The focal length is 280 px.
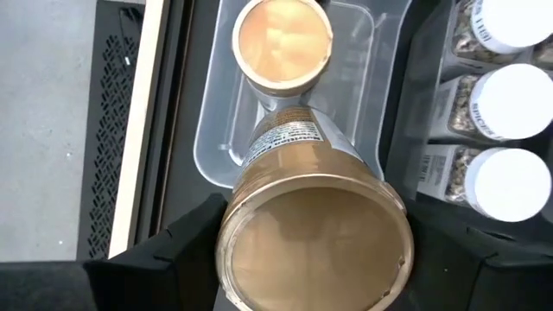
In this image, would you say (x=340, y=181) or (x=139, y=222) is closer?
(x=340, y=181)

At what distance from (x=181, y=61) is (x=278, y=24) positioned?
0.154m

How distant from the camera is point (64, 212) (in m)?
1.075

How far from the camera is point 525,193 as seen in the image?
16.3 centimetres

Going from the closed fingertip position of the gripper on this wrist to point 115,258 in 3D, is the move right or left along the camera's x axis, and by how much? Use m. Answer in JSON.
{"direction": "left", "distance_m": 0.045}

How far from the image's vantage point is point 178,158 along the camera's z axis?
28.2 cm

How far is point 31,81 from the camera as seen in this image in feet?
3.496

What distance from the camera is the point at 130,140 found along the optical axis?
264 millimetres

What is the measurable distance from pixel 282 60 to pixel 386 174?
17.0 centimetres

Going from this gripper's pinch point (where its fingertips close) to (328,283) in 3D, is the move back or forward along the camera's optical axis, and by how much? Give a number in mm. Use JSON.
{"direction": "back", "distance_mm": 28}

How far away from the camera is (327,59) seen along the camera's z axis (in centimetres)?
15.7

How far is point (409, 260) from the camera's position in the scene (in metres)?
0.078

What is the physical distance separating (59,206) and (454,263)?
1.358m

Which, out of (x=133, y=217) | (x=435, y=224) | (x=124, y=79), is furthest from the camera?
(x=124, y=79)

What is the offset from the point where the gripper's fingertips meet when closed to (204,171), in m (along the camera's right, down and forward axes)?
(-0.064, -0.009, 0.091)

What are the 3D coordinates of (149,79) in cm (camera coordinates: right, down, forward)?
(-12.1, -7.3, 25.9)

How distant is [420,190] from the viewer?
225 mm

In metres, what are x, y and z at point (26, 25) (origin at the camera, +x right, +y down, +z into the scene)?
(-0.968, -0.507, 1.062)

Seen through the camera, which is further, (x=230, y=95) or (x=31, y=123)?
(x=31, y=123)

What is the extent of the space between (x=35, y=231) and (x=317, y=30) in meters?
1.381

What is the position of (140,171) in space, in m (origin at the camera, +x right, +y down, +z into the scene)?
(-0.130, 0.013, 0.261)

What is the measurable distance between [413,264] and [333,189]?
3.5 centimetres

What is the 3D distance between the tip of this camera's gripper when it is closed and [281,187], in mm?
40

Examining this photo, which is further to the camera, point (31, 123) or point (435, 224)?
point (31, 123)

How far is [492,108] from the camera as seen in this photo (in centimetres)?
16.2

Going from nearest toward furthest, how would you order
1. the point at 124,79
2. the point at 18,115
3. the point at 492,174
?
1. the point at 492,174
2. the point at 124,79
3. the point at 18,115

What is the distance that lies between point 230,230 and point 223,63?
0.693ft
